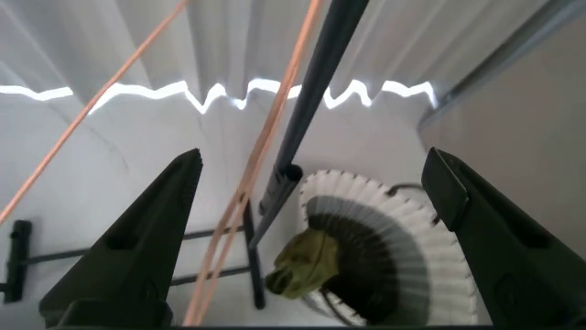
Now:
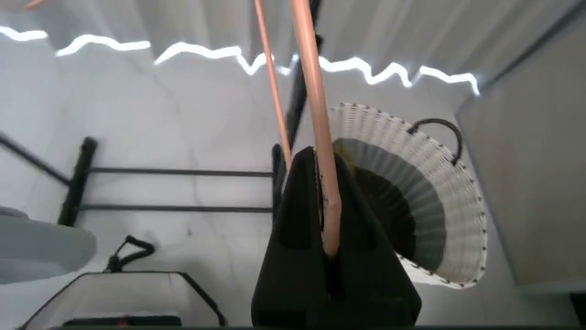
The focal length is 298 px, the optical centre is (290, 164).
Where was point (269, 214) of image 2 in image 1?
[247, 274]
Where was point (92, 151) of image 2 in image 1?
[26, 237]
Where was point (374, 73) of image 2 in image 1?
[334, 96]
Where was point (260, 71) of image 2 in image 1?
[213, 106]
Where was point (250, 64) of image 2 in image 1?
[201, 101]
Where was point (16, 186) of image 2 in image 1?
out of view
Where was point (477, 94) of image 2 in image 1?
[435, 106]
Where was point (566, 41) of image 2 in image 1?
[519, 65]
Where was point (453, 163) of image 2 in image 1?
[435, 222]
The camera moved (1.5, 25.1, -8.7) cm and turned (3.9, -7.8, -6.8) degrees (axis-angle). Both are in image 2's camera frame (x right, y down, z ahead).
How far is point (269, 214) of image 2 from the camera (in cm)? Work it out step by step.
Match in image 1: (247, 274)
Lens distortion: small
With the camera's turn undone = (247, 274) rotated by (-3.9, 7.8, 6.8) degrees = (273, 292)
Shift in y = 292 - 214 = 78 px
Pixels from centre = 292 - 164 = 128 px
Depth = (focal length · move down - pixels from centre · move ahead) / shift = (298 · 25.1 - 128 · (-8.7)) / 78 = (7479.8 - (-1113.6)) / 78 = 8593.4 / 78 = 110.2 cm
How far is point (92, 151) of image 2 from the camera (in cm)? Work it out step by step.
Match in image 1: (26, 237)
Lens distortion: small
With the camera's turn undone = (26, 237) rotated by (-3.9, 7.8, 6.8) degrees = (81, 223)
Shift in y = 223 - 151 = 72 px
Pixels from centre = 223 - 164 = 59 px
Depth = (focal length · move down - pixels from centre · move ahead) / shift = (298 · 25.1 - 59 · (-8.7)) / 72 = (7479.8 - (-513.3)) / 72 = 7993.1 / 72 = 111.0 cm
